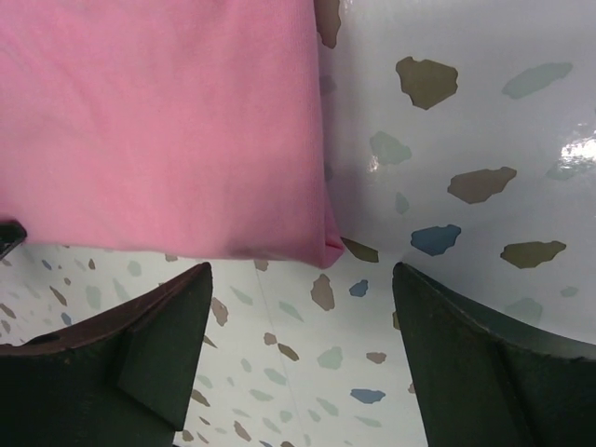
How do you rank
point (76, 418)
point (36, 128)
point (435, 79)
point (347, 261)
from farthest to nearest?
point (36, 128) > point (347, 261) > point (435, 79) > point (76, 418)

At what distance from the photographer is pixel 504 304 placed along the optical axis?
139 mm

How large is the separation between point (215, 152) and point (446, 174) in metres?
0.087

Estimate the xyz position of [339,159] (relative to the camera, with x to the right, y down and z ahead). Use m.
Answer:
(0.013, -0.026, 0.139)

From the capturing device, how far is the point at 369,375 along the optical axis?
0.186m

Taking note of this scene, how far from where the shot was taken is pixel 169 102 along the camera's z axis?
0.143 meters

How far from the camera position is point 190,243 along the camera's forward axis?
0.172m

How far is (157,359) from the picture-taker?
0.094m

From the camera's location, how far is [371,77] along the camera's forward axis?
12.1cm

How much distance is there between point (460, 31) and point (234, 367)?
0.213m

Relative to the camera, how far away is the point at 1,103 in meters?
0.184

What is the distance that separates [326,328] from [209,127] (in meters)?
0.109

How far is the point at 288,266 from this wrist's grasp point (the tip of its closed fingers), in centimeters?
2.6

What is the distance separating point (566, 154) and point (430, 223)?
4.7cm

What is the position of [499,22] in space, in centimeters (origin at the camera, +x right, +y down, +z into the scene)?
(5.4, -5.7, 10.1)

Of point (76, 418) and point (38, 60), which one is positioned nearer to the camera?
point (76, 418)

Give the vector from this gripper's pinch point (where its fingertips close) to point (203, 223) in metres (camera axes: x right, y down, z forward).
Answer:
(-0.044, -0.020, 0.014)

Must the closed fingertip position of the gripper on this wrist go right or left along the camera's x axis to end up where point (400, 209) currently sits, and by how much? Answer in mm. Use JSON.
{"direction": "right", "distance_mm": 37}

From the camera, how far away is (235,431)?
27.1 cm

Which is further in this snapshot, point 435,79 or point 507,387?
point 435,79

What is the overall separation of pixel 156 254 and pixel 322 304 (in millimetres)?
103

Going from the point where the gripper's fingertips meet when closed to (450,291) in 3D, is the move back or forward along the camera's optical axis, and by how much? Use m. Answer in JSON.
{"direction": "back", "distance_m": 0.040}

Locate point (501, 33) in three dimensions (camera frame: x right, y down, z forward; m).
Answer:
(0.055, -0.055, 0.102)

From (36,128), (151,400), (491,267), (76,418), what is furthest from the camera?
(36,128)

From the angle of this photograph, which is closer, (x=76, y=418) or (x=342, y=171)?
(x=76, y=418)

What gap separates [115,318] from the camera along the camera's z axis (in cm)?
8.8

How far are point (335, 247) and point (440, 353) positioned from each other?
0.209 feet
